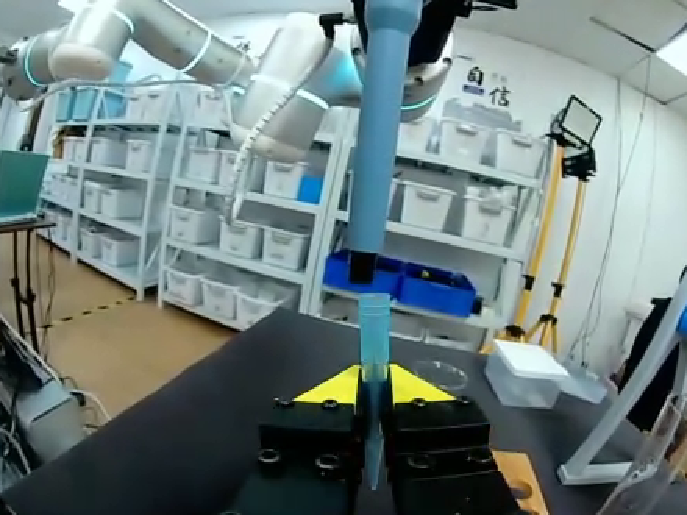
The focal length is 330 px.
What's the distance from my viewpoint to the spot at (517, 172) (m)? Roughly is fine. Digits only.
1.60
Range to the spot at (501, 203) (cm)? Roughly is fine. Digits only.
153
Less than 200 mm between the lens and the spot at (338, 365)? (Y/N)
N
